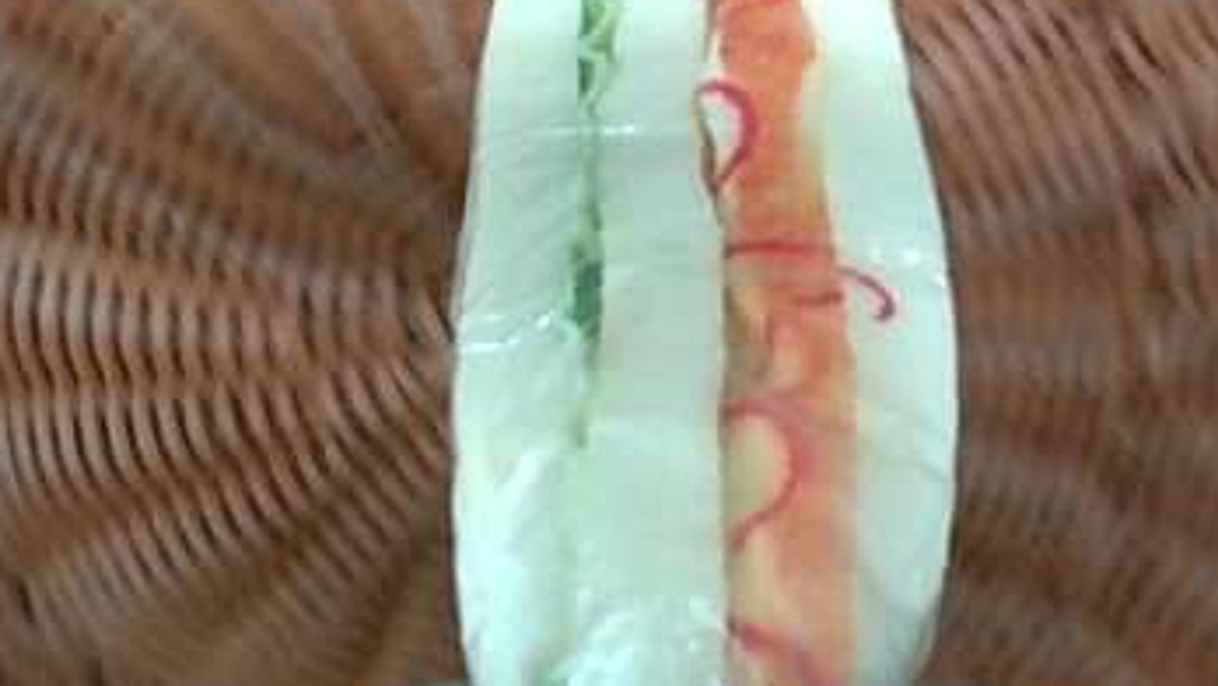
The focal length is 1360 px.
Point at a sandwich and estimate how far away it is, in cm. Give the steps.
Position in the image: (698, 351)
Edge pixels: (453, 411), (957, 411)
Size in the image = 957 − 453 = 504 px
True size ≈ 4.7 cm
Depth = focal length × true size / size in the image = 1360 × 4.7 / 504 = 12.7 cm
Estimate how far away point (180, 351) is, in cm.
23.4
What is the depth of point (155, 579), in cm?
24.1
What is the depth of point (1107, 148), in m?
0.24
